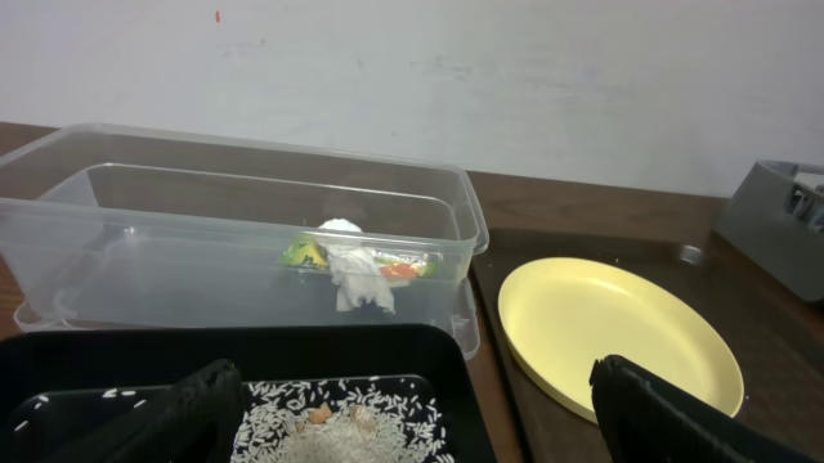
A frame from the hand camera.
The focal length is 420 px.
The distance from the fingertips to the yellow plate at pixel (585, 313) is 313 mm.
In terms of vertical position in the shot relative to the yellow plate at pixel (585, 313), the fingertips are further down.
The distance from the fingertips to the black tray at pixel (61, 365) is 250 mm.
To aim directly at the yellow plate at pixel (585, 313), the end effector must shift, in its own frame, down.
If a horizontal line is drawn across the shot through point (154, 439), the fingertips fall above it.
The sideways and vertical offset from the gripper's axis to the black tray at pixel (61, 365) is 202 mm to the left and 101 mm down.
